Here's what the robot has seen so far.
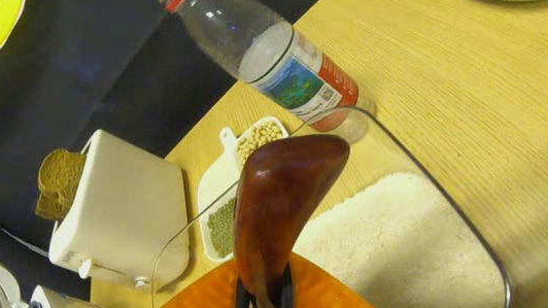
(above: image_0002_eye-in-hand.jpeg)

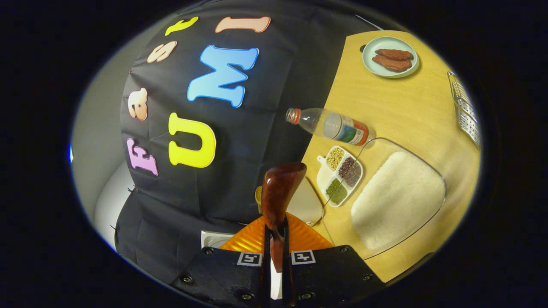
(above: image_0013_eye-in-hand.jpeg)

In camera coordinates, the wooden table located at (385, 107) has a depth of 22.6 cm.
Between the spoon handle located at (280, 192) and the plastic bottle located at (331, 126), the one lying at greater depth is the plastic bottle.
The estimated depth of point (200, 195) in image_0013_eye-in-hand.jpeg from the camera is 79.3 cm.
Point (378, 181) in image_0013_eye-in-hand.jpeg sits 22.1 cm from the camera.
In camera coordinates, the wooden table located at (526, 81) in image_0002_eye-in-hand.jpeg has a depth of 19.3 cm.
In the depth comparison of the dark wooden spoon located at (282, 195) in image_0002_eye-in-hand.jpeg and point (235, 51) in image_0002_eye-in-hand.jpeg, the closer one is the dark wooden spoon located at (282, 195) in image_0002_eye-in-hand.jpeg.
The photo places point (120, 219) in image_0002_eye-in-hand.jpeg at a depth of 35.6 cm.
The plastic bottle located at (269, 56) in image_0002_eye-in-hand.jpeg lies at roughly 22.4 cm from the camera.
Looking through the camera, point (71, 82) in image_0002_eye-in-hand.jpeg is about 58.9 cm away.
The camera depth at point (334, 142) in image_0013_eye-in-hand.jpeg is 42.0 cm.
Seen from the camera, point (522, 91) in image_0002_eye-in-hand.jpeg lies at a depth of 19.5 cm.
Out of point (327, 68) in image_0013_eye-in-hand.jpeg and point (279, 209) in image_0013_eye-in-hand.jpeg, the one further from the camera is point (327, 68) in image_0013_eye-in-hand.jpeg.
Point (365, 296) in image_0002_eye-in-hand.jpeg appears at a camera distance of 20.8 cm.
